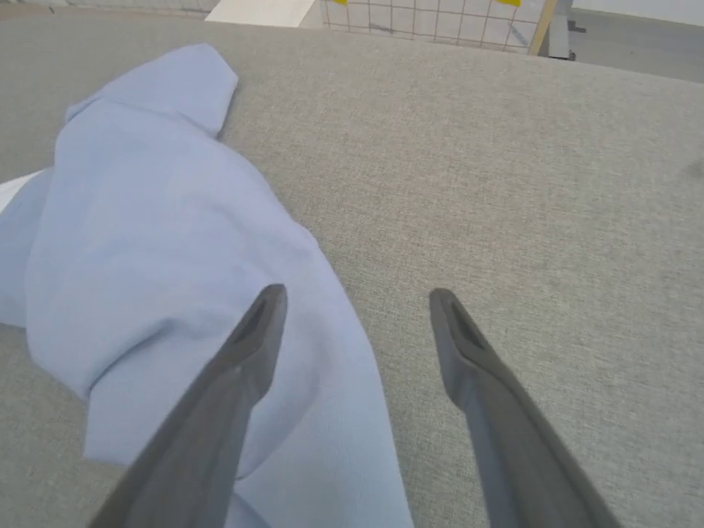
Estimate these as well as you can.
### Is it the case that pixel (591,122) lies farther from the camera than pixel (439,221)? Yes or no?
Yes

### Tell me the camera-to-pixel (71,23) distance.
14.8 inches

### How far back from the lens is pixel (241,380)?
3.0 inches

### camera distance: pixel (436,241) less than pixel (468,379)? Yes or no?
No

